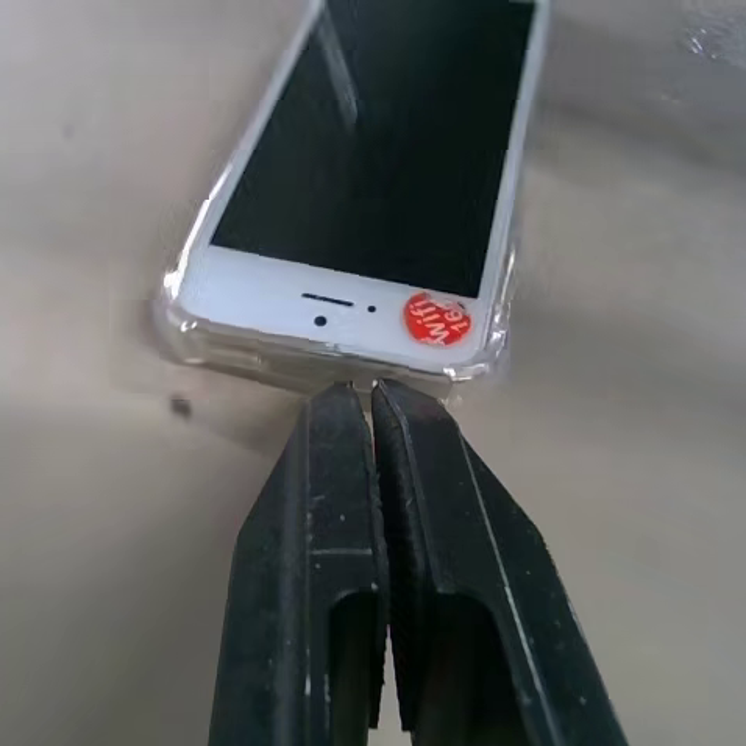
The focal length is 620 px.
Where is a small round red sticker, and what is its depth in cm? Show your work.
Pixel: (437, 320)
Endpoints: (403, 310), (468, 332)
Size in the image = √((468 − 403)² + (332 − 310)²) = 69 px
Physical size ≈ 1.2 cm
Depth = focal length × physical size / size in the image = 620 × 1.2 / 69 = 10.8 cm
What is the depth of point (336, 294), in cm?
10.8
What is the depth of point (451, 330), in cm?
10.7
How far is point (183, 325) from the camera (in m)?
0.107
